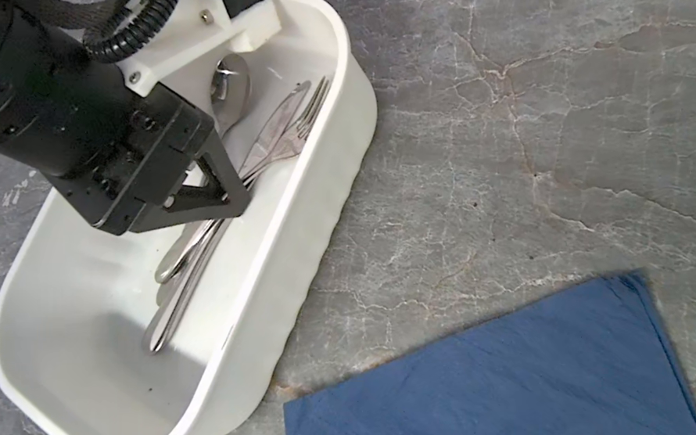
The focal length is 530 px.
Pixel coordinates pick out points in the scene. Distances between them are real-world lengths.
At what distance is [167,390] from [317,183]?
0.535ft

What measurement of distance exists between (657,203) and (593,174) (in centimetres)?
3.4

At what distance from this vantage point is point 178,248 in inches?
15.00

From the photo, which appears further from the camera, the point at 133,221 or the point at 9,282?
the point at 9,282

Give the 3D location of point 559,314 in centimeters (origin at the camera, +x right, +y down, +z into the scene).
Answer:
(10.5, 4.4, 24.8)

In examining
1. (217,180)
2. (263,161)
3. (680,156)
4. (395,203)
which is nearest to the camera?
(680,156)

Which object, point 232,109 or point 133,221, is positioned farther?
point 232,109

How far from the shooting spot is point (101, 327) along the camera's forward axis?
0.39 meters

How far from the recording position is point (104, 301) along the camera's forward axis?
39.1cm

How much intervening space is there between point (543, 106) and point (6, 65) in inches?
9.69

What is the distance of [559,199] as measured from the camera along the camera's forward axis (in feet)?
0.87

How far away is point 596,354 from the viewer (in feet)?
0.77

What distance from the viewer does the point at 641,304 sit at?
0.756 feet

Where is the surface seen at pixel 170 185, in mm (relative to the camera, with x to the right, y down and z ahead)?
(-81, -16, 272)

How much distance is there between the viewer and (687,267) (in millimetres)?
227

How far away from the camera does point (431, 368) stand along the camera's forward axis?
273mm

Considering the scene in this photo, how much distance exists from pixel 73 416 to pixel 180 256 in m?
0.10

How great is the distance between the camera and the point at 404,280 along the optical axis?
0.30 metres

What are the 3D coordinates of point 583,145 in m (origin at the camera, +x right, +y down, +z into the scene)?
(0.128, -0.036, 0.266)

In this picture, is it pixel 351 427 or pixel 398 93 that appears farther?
pixel 398 93

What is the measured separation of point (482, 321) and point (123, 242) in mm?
254

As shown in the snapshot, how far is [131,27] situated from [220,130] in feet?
0.46

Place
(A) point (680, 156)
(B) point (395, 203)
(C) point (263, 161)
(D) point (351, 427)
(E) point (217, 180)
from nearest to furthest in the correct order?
1. (A) point (680, 156)
2. (D) point (351, 427)
3. (B) point (395, 203)
4. (E) point (217, 180)
5. (C) point (263, 161)
